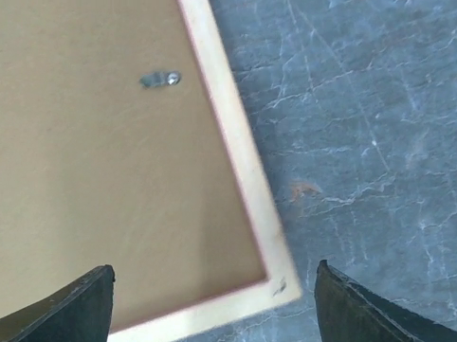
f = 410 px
How far in front of the end effector tip, along its axis, is the brown backing board located at (17, 171)? Measure in mm. Answer: 94 mm from the fingertips.
Before grasping the brown backing board located at (17, 171), should you move the gripper right? Answer: no
Need the left-right offset of the small metal clip located at (159, 79) wrt the fingertips. Measure in mm. Answer: 33 mm to the left, more or less.
Along the approach axis only, how far from the fingertips to the small metal clip located at (159, 79)? Measure in mm. Answer: Close to 140 mm.
